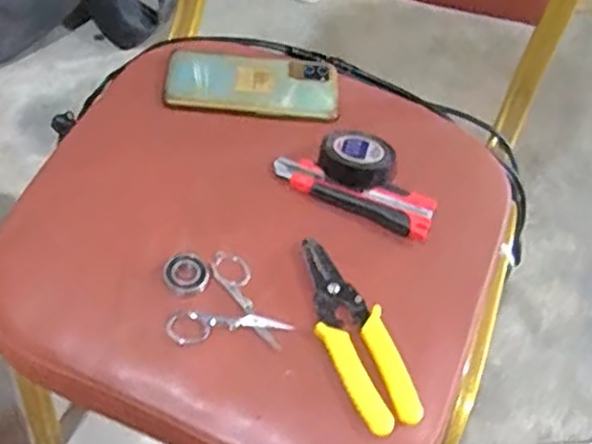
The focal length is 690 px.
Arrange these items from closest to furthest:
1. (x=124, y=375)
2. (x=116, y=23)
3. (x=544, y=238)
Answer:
1. (x=124, y=375)
2. (x=544, y=238)
3. (x=116, y=23)

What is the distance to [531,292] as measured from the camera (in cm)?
107.4

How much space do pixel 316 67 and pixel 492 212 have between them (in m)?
0.218

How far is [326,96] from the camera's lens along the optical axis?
65.6cm

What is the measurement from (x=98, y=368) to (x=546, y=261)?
2.663 ft

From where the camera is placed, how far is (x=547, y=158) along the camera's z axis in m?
1.195

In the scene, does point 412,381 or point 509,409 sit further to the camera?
point 509,409

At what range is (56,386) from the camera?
49.9 centimetres

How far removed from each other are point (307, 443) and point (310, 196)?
0.207 m

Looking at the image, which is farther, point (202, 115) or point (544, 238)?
point (544, 238)

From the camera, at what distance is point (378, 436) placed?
0.475m

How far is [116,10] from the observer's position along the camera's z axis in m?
1.332

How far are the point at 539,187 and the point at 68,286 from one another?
86.7cm

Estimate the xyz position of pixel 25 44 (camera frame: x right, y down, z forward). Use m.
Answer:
(-0.545, -0.357, 1.379)

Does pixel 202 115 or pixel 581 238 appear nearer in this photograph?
pixel 202 115

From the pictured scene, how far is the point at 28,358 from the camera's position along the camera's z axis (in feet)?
1.626

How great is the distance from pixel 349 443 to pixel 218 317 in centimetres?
13.0

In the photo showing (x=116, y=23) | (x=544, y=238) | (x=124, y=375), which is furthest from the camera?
(x=116, y=23)

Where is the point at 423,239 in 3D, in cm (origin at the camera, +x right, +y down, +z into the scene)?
(10.4, 1.4, 57.3)

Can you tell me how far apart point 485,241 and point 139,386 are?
301 mm

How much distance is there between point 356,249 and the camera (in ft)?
1.850

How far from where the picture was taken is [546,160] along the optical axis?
3.905ft

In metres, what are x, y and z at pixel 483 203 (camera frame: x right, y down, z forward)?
(0.160, -0.016, 0.599)
